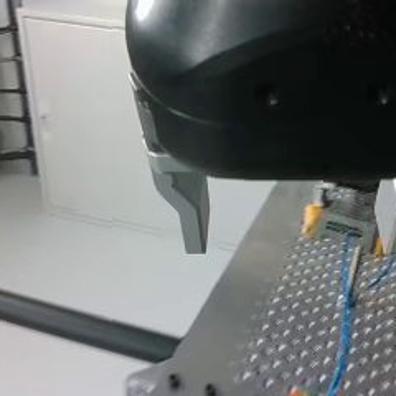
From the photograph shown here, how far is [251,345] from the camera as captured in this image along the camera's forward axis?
17.11 inches

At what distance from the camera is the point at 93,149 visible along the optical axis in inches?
69.42

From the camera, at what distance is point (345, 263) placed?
547 millimetres

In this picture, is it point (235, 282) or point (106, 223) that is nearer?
point (235, 282)

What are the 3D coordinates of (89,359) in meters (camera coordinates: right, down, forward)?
(-0.280, 0.421, 1.343)

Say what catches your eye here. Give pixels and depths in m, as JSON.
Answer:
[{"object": "connector", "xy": [335, 223], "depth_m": 0.411}]

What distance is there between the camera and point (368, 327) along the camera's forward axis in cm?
45.4

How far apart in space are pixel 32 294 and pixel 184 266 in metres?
0.47

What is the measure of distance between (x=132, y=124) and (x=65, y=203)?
1.514ft

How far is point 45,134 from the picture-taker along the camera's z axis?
1.81 meters

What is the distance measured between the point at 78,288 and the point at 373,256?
3.911 feet

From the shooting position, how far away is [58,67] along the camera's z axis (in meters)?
1.66

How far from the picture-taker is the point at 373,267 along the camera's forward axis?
1.765 ft

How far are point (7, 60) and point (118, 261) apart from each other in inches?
35.09

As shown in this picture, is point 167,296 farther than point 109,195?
No

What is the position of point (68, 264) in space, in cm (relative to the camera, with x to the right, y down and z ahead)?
(-41.6, 21.8, 168.3)

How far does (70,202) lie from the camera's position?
6.260ft

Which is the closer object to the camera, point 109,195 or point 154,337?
point 154,337
